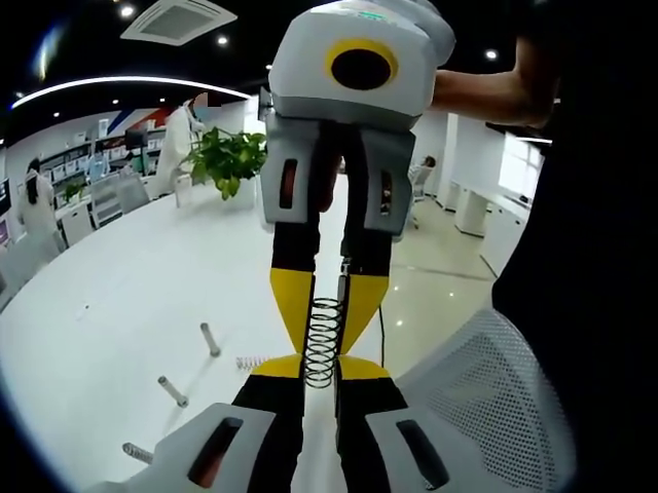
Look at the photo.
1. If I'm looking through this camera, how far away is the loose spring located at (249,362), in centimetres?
Approx. 25.4 centimetres.
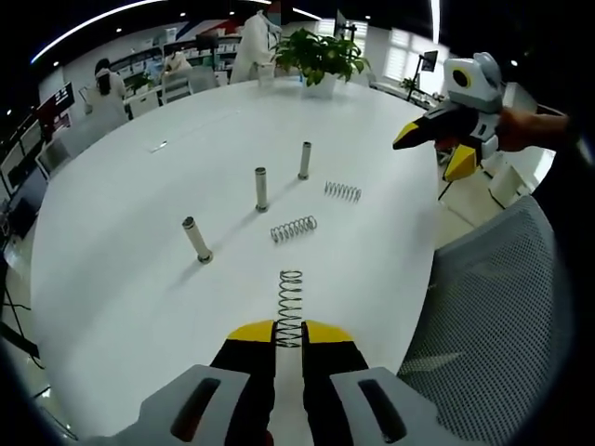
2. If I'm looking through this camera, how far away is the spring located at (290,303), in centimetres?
Approx. 17.2 centimetres.
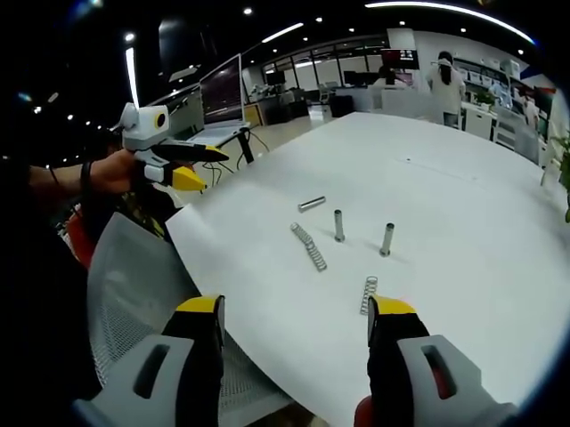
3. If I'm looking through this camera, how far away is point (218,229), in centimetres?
Approx. 40.2 centimetres.
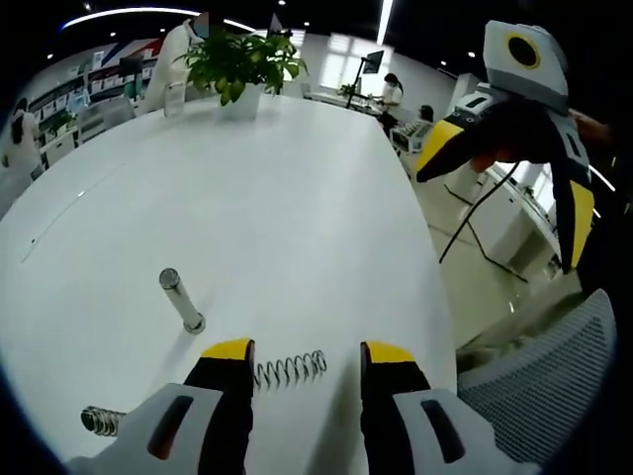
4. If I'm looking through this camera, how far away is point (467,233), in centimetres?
Approx. 205.4 centimetres.
